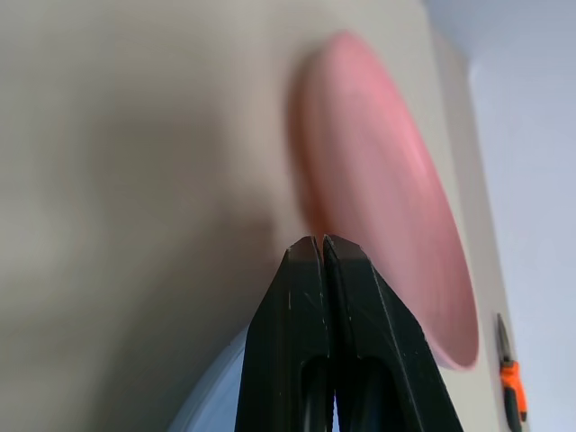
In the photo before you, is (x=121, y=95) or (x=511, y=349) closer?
(x=121, y=95)

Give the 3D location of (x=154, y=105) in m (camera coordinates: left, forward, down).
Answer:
(0.040, 0.106, -0.034)

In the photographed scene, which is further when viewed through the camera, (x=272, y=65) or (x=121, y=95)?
(x=272, y=65)

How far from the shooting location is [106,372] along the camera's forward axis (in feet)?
0.284

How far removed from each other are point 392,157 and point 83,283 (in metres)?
0.200

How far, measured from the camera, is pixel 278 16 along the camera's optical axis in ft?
0.528

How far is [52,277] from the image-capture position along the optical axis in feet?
0.265

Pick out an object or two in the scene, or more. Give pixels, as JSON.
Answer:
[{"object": "pink plate", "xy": [387, 217]}]

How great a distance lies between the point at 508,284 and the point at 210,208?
588 millimetres

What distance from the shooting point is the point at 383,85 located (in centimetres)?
22.2

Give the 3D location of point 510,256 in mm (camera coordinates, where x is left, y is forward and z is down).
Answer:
(-349, 550, 60)

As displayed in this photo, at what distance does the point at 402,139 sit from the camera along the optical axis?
246mm

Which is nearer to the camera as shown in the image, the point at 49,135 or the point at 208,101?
the point at 49,135

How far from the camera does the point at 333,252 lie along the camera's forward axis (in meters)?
0.079

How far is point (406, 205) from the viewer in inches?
9.40

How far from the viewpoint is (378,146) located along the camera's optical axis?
0.220 metres

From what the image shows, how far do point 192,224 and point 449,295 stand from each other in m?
0.183

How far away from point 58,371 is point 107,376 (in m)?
0.011
